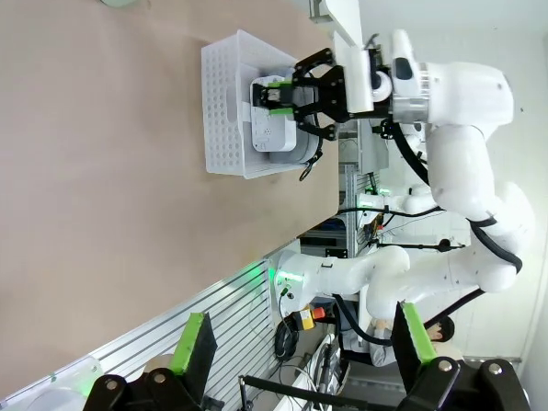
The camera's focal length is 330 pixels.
- does the camera sit more than 100 cm from point (391, 291)
Answer in JSON.
- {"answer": false}
- Give the 3D distance separating point (313, 340) and point (179, 325). (in centimetres) Answer in JSON.
- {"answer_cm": 71.2}
- Is point (179, 325) more than 90 cm from where the picture was taken? Answer in JSON.
- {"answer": false}
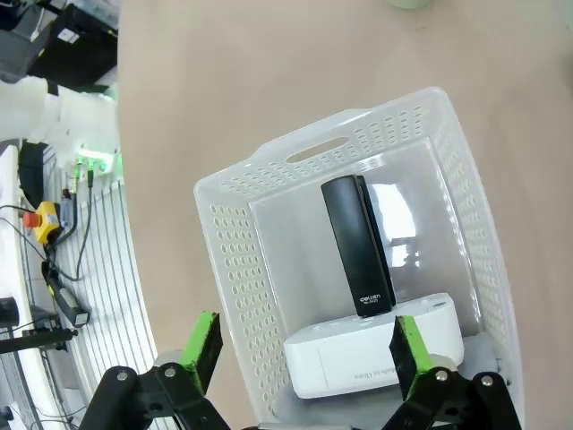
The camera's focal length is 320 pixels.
- does the camera sit more than 20 cm from point (364, 217)
Answer in JSON.
- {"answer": true}
- Give the 3D distance separating point (170, 37) and point (364, 217). (in centimetres) Answer in JSON.
- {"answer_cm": 29.1}
- Is point (170, 37) more than 20 cm from where the picture was taken? Answer in JSON.
- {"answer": true}
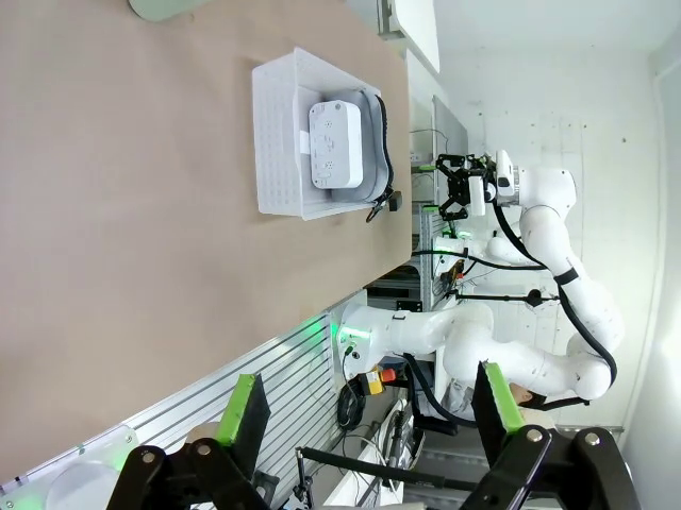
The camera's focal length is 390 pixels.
- does the camera sit more than 600 cm from point (580, 77)
Answer in JSON.
- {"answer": false}
- Give the 3D distance separating point (580, 77) and point (46, 468). (in centimetres) Answer in JSON.
- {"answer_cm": 387.2}
- Is point (661, 368) more than 100 cm from where the picture was taken? Answer in JSON.
- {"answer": true}
